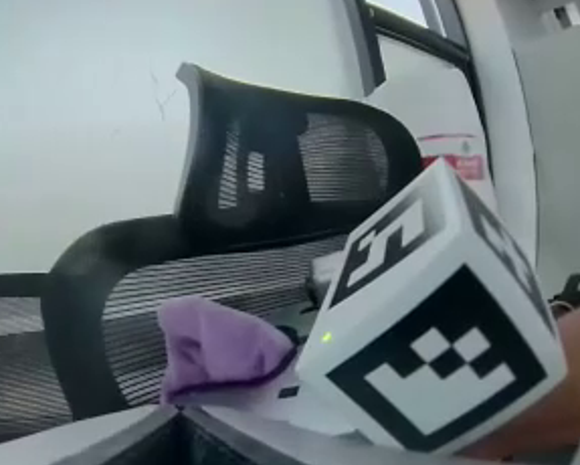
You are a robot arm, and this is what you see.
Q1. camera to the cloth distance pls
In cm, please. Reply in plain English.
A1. The depth is 16.0 centimetres.

